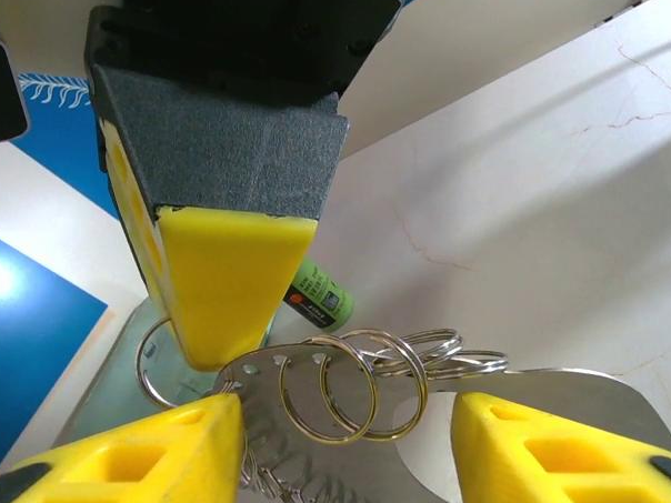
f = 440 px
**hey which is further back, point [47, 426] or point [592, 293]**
point [47, 426]

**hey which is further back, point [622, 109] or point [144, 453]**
point [622, 109]

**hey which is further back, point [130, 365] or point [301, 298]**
point [130, 365]

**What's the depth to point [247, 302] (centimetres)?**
10.0

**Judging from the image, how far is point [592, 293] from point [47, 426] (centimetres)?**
64.5

